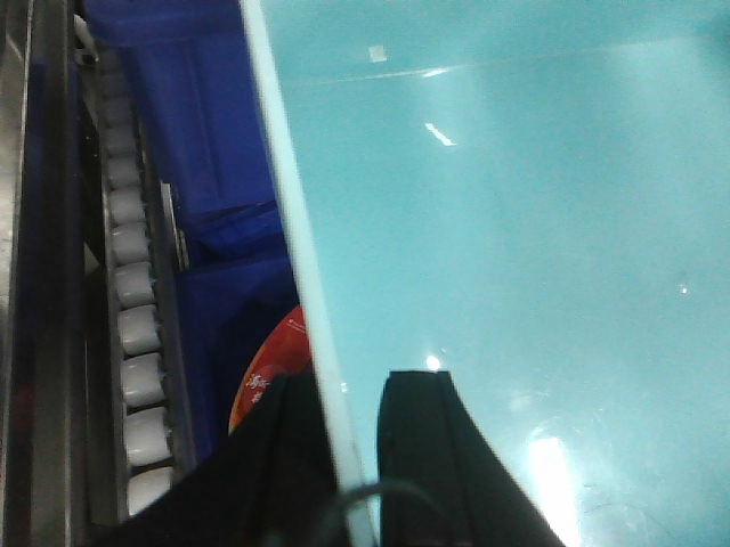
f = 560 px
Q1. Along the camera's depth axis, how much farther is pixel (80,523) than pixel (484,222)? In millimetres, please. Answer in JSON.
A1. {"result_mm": 113}

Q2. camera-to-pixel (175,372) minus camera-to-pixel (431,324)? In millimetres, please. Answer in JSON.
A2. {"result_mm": 178}

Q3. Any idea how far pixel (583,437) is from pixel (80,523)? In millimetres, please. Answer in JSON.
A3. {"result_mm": 292}

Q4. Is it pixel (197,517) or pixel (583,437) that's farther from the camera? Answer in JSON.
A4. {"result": "pixel (583,437)"}

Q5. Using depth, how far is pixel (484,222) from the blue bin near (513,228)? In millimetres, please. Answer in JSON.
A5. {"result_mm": 12}

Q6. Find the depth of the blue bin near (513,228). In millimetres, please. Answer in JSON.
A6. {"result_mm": 224}

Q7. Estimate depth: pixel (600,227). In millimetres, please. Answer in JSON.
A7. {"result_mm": 230}

